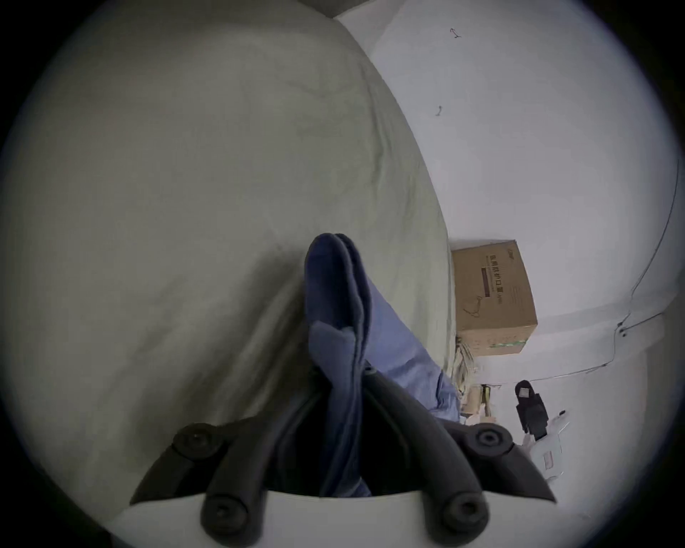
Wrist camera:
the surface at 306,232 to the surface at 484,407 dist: 329 cm
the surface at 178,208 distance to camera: 7 cm
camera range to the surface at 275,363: 10 cm
